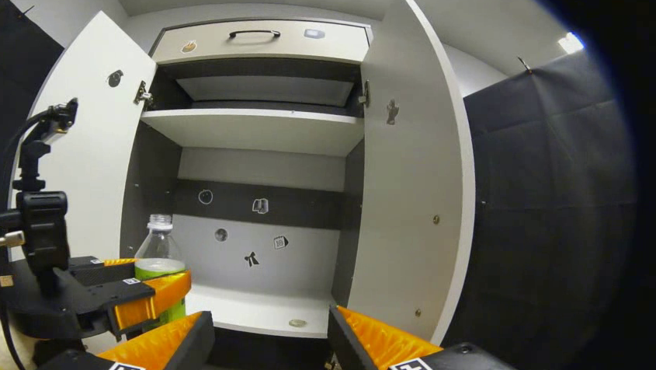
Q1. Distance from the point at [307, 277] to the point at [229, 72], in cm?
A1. About 63.7 cm

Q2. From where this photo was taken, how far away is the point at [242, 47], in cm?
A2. About 46.1 cm

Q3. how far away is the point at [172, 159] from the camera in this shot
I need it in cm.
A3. About 57.9 cm

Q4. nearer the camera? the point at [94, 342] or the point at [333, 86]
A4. The point at [94, 342]

